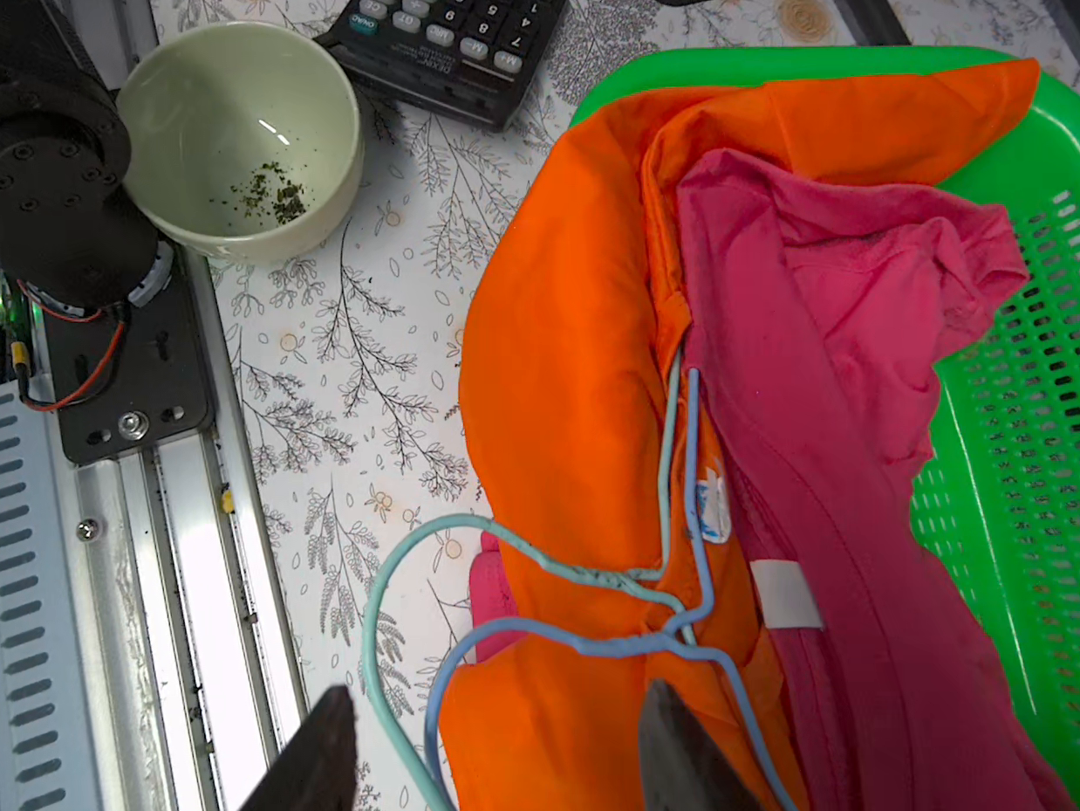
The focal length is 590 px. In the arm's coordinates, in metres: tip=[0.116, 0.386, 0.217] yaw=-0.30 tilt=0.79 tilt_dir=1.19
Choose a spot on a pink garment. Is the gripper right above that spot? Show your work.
Pink garment: pixel (842, 284)
Spot straight below the gripper: (462, 637)
Gap right in the image ≈ 0.189 m
Gap up in the image ≈ 0.158 m
Image right, in the arm's axes = (cos(yaw), sin(yaw)) = (cos(-0.30), sin(-0.30)) = (0.955, -0.296)
Image up, in the arm's axes = (-sin(yaw), cos(yaw)) = (0.296, 0.955)
Move = gap right × image right + gap up × image up = 0.189 × (0.955, -0.296) + 0.158 × (0.296, 0.955) = (0.227, 0.095) m
New position = tip + move = (0.116, 0.386) + (0.227, 0.095) = (0.343, 0.481) m
Length of the move = √(0.227² + 0.095²) = 0.246 m
Lined up (within 0.02 m)? 0.246 ≥ 0.02, so no
